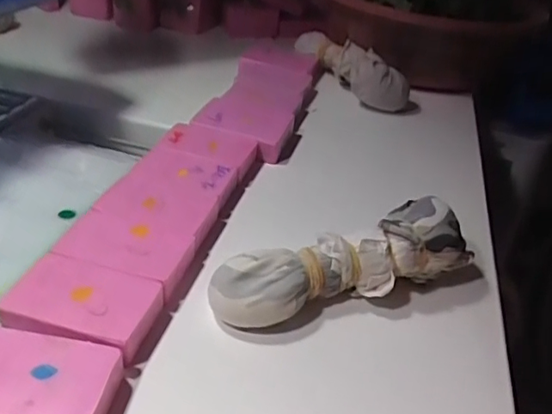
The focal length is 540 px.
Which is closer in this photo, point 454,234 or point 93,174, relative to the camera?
point 454,234

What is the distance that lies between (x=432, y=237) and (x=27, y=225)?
9.52 inches

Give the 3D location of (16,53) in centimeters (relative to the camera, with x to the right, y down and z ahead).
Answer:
(-28.2, -16.7, 58.9)

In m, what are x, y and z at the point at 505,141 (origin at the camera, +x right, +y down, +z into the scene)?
(0.268, -0.077, 0.634)

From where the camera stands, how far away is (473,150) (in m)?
0.61

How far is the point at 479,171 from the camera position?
24.86 inches

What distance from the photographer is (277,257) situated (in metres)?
0.30

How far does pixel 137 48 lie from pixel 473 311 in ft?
1.70

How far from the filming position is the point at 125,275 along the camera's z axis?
0.29 metres

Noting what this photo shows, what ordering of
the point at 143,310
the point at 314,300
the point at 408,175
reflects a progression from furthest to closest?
the point at 408,175
the point at 314,300
the point at 143,310

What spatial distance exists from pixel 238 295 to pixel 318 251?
0.05m

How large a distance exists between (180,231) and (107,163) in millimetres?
109

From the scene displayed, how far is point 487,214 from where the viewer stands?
67.0 cm

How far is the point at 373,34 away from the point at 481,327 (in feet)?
1.09

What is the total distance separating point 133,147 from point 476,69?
0.35 metres

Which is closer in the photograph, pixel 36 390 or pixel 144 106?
pixel 36 390

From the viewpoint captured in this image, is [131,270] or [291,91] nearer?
[131,270]

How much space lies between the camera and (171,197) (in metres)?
0.36

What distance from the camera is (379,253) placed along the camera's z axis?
1.005 ft

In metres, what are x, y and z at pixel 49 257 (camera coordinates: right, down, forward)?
(-0.124, 0.028, 0.298)

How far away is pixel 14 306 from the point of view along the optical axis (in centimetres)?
26.6

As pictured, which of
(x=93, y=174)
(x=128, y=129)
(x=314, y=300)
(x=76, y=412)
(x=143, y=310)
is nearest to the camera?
(x=76, y=412)

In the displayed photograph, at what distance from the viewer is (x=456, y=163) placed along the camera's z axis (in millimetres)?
617
